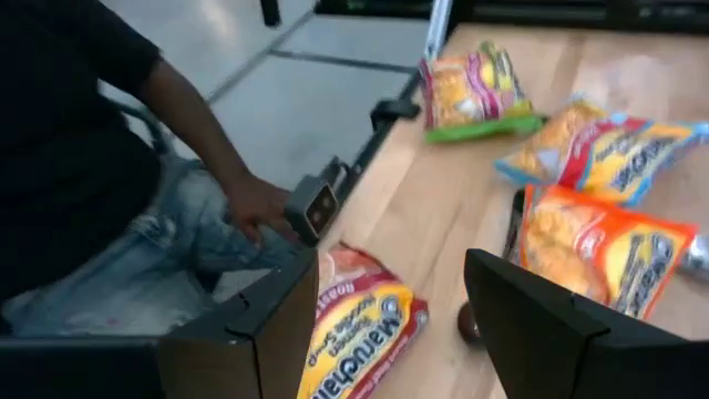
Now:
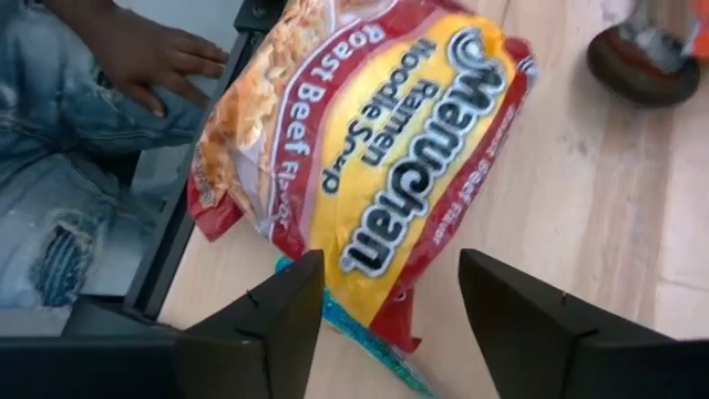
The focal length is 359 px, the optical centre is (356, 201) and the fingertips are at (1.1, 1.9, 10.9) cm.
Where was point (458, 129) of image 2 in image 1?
[376, 344]
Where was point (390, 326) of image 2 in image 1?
out of view
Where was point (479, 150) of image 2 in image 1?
[385, 357]
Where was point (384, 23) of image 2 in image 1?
[355, 283]
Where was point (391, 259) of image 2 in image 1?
out of view
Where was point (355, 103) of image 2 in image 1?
[332, 323]
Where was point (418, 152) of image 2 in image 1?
[354, 353]
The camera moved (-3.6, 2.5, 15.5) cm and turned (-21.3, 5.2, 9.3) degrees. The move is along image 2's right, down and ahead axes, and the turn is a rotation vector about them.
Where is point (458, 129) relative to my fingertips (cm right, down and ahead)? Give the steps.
In image 1: (376, 344)
Lens distortion: small
Corrected for the turn = (376, 344) rotated by (21.3, -5.2, -9.3) degrees = (354, 202)
Disparity in x = 354 - 458 = -104 px
Pixels from centre = 354 - 356 = -2 px
Depth = (focal length * move right - pixels from centre * move ahead) / disparity = (359 * (-3.6) - (-2) * 15.5) / (-104) = (-1292.4 - (-31)) / (-104) = -1261.4 / (-104) = 12.1 cm
Right of the camera = (x - centre x) * depth / focal length = (458 - 356) * 12.1 / 359 = 3.4 cm
Down from the camera = (y - centre y) * depth / focal length = (129 - 201) * 12.1 / 359 = -2.4 cm
From the fingertips = (right, down, depth) - fingertips = (3.4, -2.4, 12.1) - (1.1, 1.9, 10.9) = (2.3, -4.3, 1.2) cm
Would the fingertips close on that exact spot? no
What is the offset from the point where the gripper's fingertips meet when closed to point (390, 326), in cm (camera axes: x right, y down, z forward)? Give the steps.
In image 1: out of view, so can't triangulate
Estimated depth: about 11.4 cm
Right of the camera = (x - centre x) * depth / focal length = (390 - 356) * 11.4 / 359 = 1.1 cm
Down from the camera = (y - centre y) * depth / focal length = (326 - 201) * 11.4 / 359 = 4.0 cm
From the fingertips = (right, down, depth) - fingertips = (1.1, 4.0, 11.4) - (1.1, 1.9, 10.9) = (0.0, 2.1, 0.5) cm
Would the fingertips close on that exact spot? no
